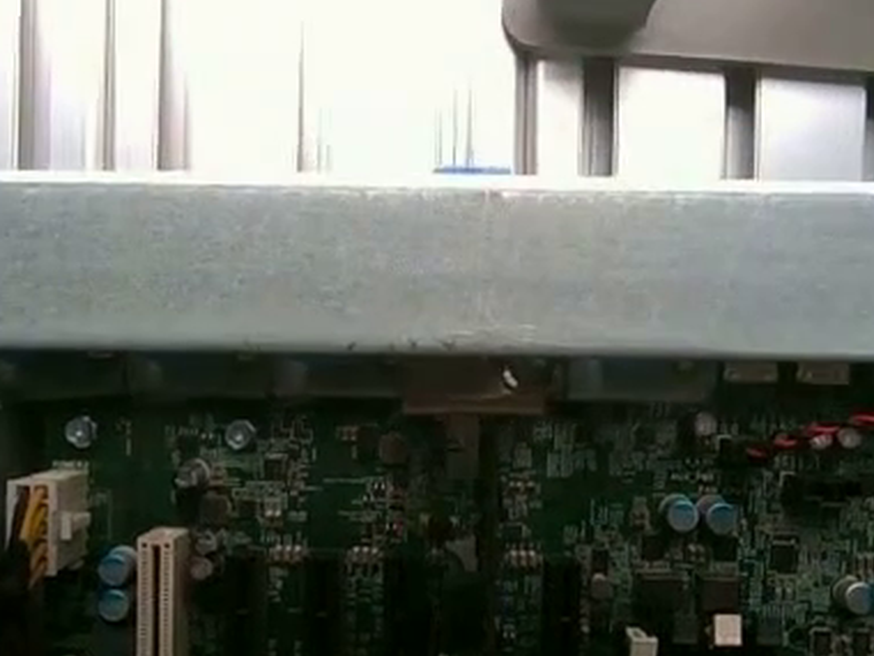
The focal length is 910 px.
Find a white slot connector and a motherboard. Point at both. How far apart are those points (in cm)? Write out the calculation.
White slot connector: pixel (47, 509), depth ~ 21.4 cm
Motherboard: pixel (849, 585), depth ~ 22.8 cm
Offset in the image plane ~ 19.8 cm
Depth offset = 22.8 - 21.4 = 1.4 cm
Distance = sqrt(offset in the image plane**2 + depth offset**2) = sqrt(19.8**2 + 1.4**2) = 19.8 cm
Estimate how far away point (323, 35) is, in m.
0.251
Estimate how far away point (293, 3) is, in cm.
25.1
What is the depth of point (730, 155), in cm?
25.2
